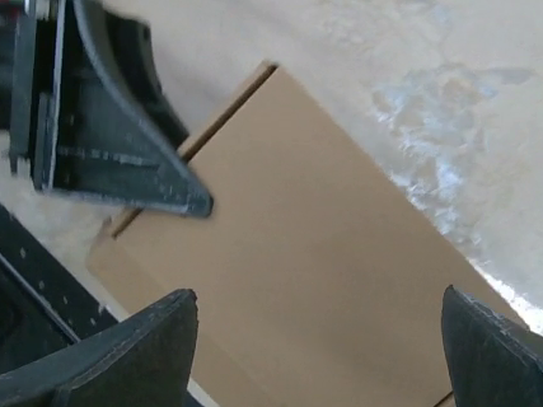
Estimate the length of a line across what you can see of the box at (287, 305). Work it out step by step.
Actual size: about 15.7 cm
Opposite edges: (203, 388), (402, 193)
Size in the image = sqrt((402 - 203)^2 + (388 - 193)^2) = 279 px
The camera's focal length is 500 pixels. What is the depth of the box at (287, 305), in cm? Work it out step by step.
Depth = focal length * actual size / size in the image = 500 * 15.7 / 279 = 28.1 cm
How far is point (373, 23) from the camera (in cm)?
39.9
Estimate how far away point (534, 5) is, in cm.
36.8
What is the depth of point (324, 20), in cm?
41.1
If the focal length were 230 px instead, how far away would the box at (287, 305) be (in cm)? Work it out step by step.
Depth = focal length * actual size / size in the image = 230 * 15.7 / 279 = 12.9 cm
